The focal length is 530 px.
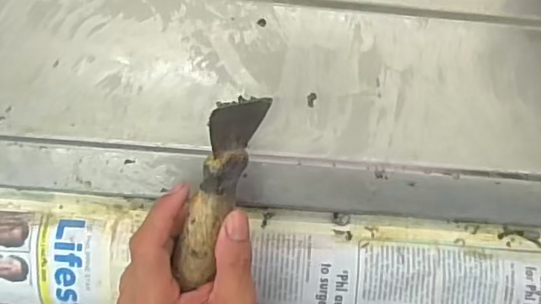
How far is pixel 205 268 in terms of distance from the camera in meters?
0.326

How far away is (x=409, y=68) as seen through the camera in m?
0.371

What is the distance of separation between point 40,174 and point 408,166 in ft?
0.875

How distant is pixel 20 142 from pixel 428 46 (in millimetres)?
297

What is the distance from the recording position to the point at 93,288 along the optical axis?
0.394m

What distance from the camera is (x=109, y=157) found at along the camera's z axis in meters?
0.379

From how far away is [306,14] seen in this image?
368 mm

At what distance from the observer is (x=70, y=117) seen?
0.380 meters

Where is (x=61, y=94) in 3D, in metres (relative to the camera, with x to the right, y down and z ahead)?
(-0.149, -0.041, 0.378)

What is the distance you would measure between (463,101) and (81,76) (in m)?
0.274

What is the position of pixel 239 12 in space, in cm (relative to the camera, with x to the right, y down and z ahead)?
(-2.2, -9.8, 36.9)

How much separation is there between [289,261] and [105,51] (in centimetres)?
20.0

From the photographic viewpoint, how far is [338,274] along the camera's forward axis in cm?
38.4

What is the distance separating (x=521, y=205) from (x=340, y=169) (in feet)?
0.442

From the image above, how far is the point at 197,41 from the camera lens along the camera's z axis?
14.65 inches

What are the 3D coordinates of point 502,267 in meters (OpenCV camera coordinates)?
(0.170, 0.085, 0.383)

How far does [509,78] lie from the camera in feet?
1.220

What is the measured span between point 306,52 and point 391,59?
0.060 m
